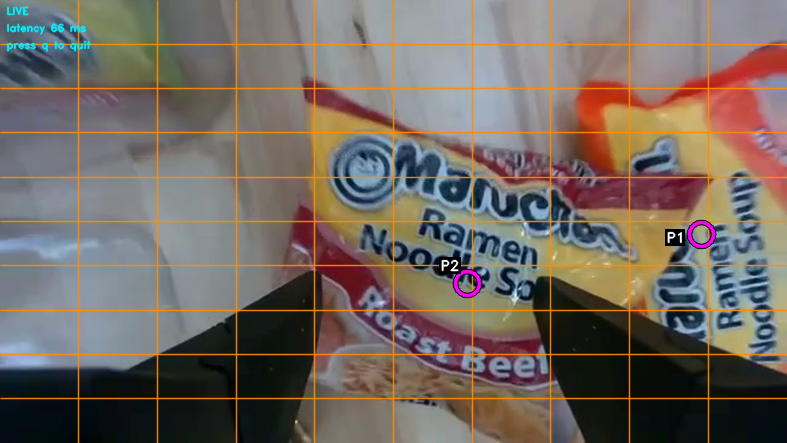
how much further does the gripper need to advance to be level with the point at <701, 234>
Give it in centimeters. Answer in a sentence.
That'd be 3.1 cm.
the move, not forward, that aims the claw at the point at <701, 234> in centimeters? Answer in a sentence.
Move 9.6 cm right and 0.4 cm up to align with the point at <701, 234>.
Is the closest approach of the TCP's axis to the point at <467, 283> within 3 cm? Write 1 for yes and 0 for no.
1
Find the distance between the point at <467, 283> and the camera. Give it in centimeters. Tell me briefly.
Around 11.6 cm.
